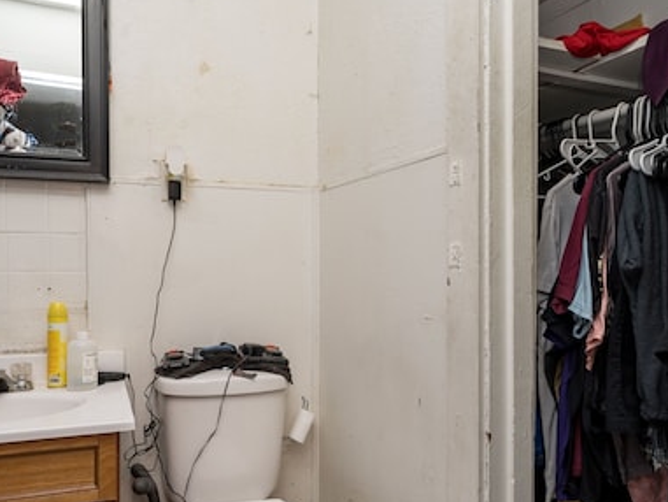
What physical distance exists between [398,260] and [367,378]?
361 millimetres

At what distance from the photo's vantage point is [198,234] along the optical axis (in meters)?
1.58

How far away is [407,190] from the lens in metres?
1.28

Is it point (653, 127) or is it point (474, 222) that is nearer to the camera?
point (474, 222)

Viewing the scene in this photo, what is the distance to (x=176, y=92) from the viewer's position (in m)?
1.57

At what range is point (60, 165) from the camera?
1.39m

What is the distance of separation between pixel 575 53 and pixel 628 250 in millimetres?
549

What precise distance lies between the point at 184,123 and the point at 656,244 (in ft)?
4.22

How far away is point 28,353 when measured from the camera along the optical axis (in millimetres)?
1345

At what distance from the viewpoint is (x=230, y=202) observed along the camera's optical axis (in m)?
1.62

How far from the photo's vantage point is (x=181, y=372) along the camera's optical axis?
1.36m

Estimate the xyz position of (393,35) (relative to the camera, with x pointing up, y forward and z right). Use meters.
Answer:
(0.55, 1.35, 0.15)

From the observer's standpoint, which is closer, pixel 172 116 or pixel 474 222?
pixel 474 222

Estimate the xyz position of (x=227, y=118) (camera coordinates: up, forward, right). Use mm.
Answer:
(424, 1631, -349)

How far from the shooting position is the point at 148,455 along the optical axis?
1477 millimetres

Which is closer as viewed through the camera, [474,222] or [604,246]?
[474,222]

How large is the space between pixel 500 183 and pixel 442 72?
0.30 metres

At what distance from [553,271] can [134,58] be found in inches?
52.3

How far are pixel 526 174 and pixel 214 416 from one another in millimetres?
985

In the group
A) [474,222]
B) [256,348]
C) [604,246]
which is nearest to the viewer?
[474,222]

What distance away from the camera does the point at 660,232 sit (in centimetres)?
118

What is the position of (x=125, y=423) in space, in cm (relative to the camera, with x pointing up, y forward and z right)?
(-36, 102, -44)

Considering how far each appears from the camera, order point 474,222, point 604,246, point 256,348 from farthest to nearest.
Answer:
point 256,348 → point 604,246 → point 474,222
